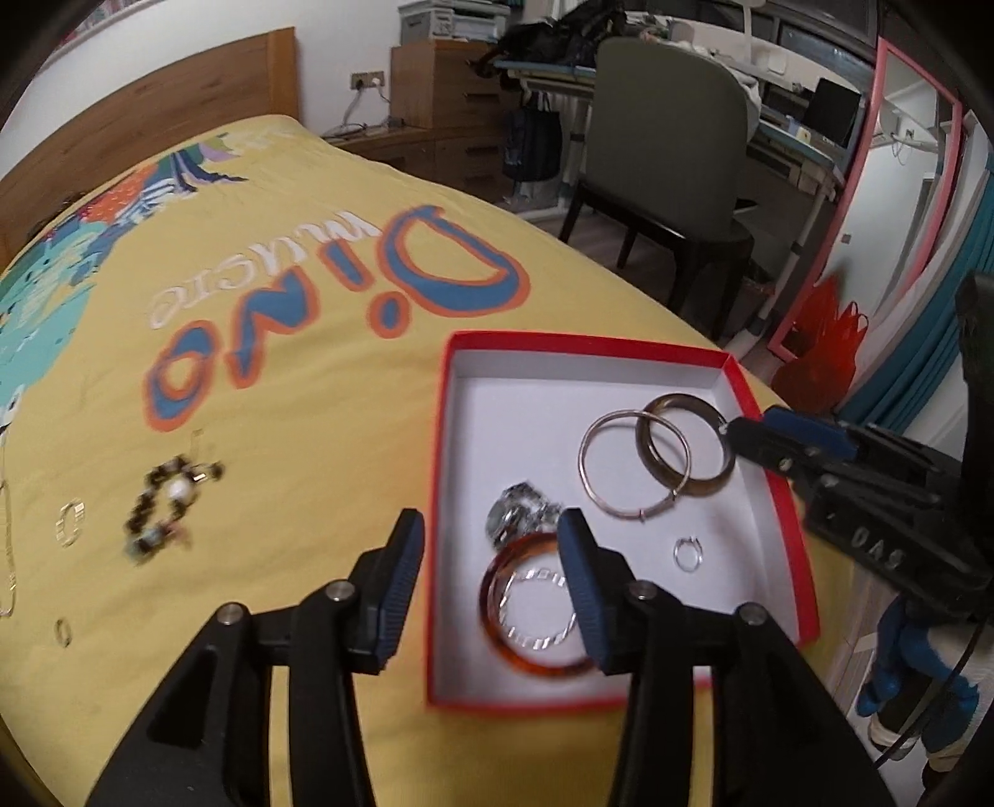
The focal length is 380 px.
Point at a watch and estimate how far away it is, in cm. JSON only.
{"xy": [519, 522], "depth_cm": 18.9}
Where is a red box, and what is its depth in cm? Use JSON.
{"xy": [780, 497], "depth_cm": 17.6}
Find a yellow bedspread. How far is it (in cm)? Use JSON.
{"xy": [280, 384], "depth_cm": 23.4}
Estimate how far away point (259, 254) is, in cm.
34.5
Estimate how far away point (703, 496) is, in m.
0.208
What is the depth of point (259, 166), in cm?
64.4
